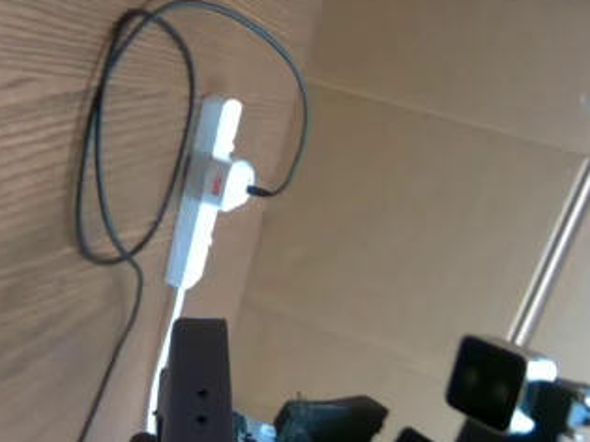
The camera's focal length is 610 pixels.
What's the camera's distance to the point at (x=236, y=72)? Estimated at 26.7 inches.
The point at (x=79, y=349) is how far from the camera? Depth: 19.5 inches.
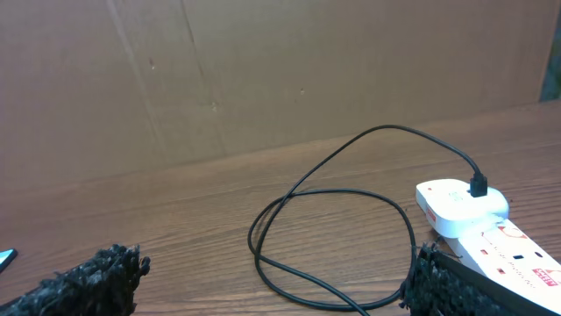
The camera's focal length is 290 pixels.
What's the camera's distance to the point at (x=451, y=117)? Estimated at 23.4 inches.
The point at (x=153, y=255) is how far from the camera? Depth: 15.7 inches.
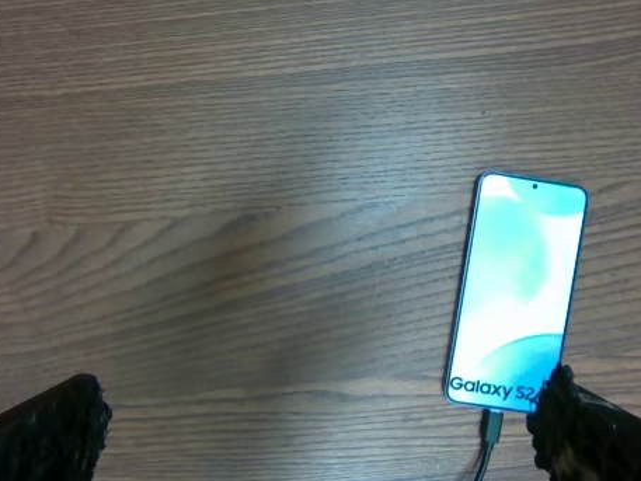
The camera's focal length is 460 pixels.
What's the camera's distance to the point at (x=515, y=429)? Estimated at 12.4 inches.
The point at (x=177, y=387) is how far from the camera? Depth: 12.2 inches.
